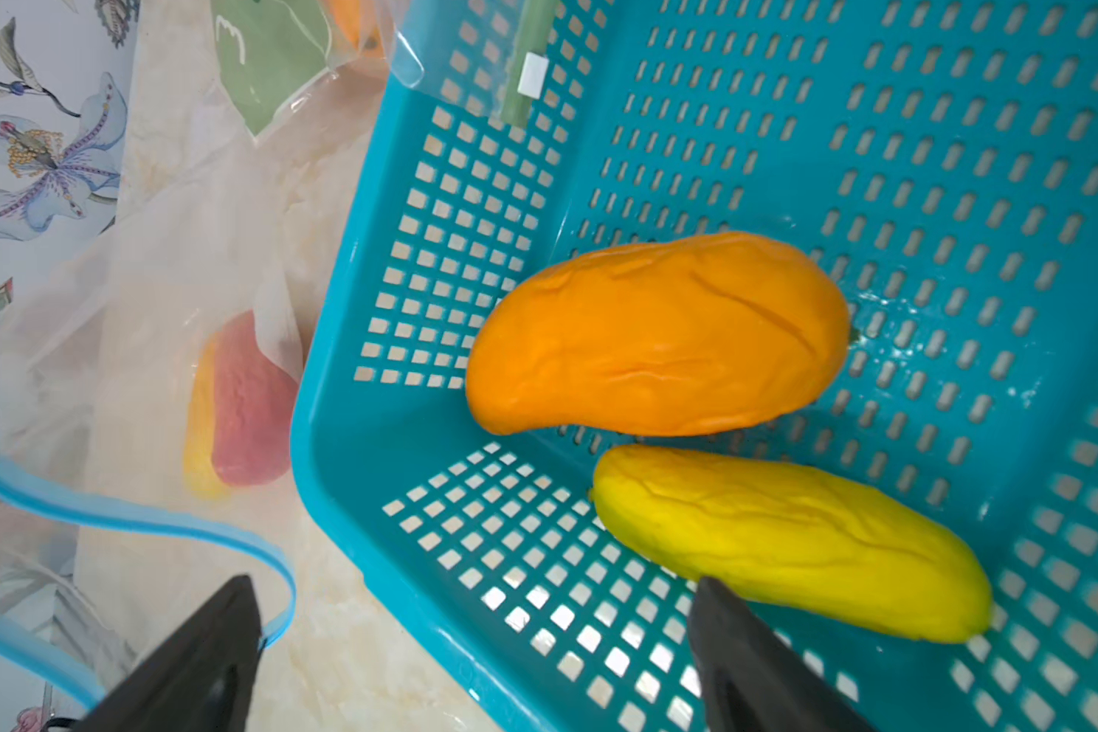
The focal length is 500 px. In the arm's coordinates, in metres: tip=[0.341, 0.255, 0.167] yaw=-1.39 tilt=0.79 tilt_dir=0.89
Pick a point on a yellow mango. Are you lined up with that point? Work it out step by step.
Yellow mango: at (787, 542)
Spot straight below the gripper: (643, 504)
Gap right in the image ≈ 0.046 m
Gap up in the image ≈ -0.005 m
Image right, in the arm's axes = (cos(yaw), sin(yaw)) = (cos(-1.39), sin(-1.39)) = (0.180, -0.984)
Image up, in the arm's axes = (-sin(yaw), cos(yaw)) = (0.984, 0.180)
Move = gap right * image right + gap up * image up = 0.046 * (0.180, -0.984) + (-0.005) * (0.984, 0.180) = (0.003, -0.046) m
Goal = tip + move = (0.341, 0.255) + (0.003, -0.046) = (0.344, 0.209) m
Length of the move = sqrt(0.003^2 + (-0.046)^2) = 0.046 m
Lined up (within 0.02 m)? 0.046 >= 0.02, so no
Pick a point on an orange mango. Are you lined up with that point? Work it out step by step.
Orange mango: at (655, 336)
Spot straight below the gripper: (643, 504)
Gap right in the image ≈ 0.011 m
Gap up in the image ≈ 0.058 m
Image right, in the arm's axes = (cos(yaw), sin(yaw)) = (cos(-1.39), sin(-1.39)) = (0.180, -0.984)
Image up, in the arm's axes = (-sin(yaw), cos(yaw)) = (0.984, 0.180)
Move = gap right * image right + gap up * image up = 0.011 * (0.180, -0.984) + 0.058 * (0.984, 0.180) = (0.059, 0.000) m
Goal = tip + move = (0.341, 0.255) + (0.059, 0.000) = (0.400, 0.255) m
Length of the move = sqrt(0.059^2 + 0.000^2) = 0.059 m
Lined up (within 0.02 m)? 0.059 >= 0.02, so no
